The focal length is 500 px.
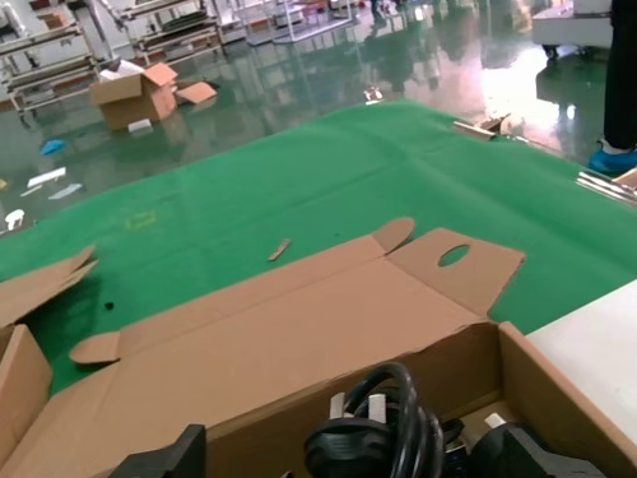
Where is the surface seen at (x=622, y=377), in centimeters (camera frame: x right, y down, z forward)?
(16.5, 7.5, 26.6)

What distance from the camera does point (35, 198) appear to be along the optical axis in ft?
10.336

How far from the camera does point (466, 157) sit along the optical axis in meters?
0.562

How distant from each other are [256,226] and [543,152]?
317 mm

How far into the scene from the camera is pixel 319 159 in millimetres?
664

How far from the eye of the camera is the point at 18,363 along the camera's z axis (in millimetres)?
349

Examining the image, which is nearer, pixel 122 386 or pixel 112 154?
pixel 122 386

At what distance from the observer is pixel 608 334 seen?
29.3 centimetres

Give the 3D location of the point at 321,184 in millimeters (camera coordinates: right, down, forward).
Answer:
(4, -66, 598)

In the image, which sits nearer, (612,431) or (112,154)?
(612,431)

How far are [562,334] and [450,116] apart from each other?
443 millimetres

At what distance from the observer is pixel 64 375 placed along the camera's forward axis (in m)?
0.404

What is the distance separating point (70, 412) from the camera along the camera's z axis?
32.4 centimetres

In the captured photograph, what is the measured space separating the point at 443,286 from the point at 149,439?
19.0cm

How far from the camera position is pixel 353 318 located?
0.323 m

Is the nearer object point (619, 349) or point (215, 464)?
point (215, 464)

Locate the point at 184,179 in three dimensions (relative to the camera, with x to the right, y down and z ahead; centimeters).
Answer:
(-19.6, -8.8, 73.3)

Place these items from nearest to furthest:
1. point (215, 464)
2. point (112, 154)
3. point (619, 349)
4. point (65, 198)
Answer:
1. point (215, 464)
2. point (619, 349)
3. point (65, 198)
4. point (112, 154)

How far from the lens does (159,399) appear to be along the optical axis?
309 mm

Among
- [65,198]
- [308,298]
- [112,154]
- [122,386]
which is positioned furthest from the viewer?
[112,154]

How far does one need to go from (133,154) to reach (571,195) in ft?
11.306

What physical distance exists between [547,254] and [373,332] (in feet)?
0.578

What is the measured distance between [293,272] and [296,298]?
5.0 centimetres
